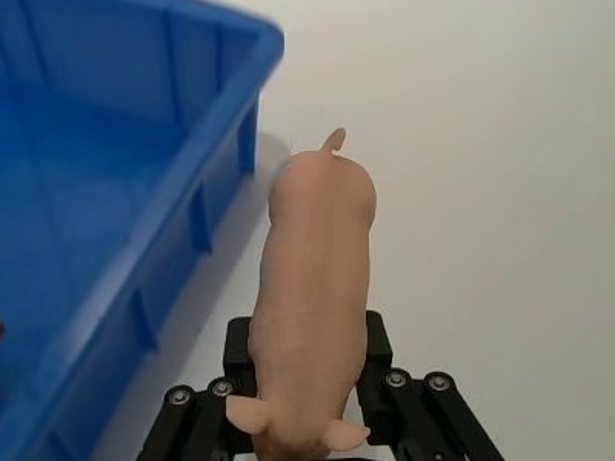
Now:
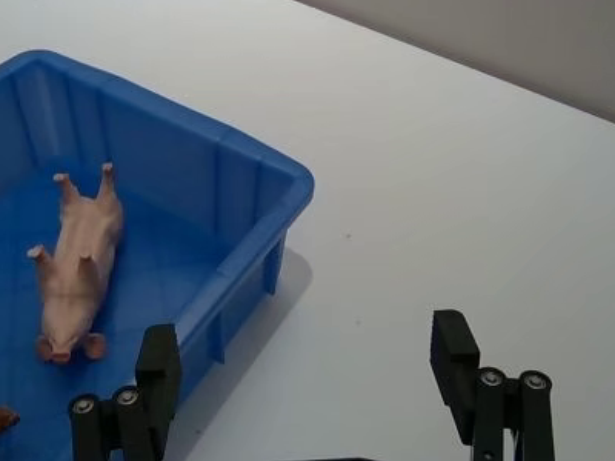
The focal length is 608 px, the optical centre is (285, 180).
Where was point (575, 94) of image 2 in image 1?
out of view
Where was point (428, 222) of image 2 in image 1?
[407, 84]
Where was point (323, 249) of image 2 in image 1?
[304, 125]
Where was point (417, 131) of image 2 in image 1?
out of view
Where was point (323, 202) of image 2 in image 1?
[294, 79]
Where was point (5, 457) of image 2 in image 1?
out of view
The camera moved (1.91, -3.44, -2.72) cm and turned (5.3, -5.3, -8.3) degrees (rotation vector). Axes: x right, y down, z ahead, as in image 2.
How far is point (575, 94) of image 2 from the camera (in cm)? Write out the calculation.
Match in image 1: out of view, so can't triangulate
Depth by eye ≈ 46.1 cm
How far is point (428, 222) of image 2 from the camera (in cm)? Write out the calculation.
Match in image 1: (407, 84)
Lens distortion: small
Corrected for the turn = (407, 84) rotated by (-5.3, 5.3, 8.3) degrees = (474, 162)
Parallax in y = 162 − 222 = -60 px
Pixels from centre = 162 − 180 = -18 px
Depth = (focal length × move down − pixels from centre × move ahead) ÷ parallax = (608 × (-3.44) − (-18) × (-2.72)) ÷ (-60) = (-2091.52 − 48.96) ÷ (-60) = -2140.48 ÷ (-60) = 35.7 cm
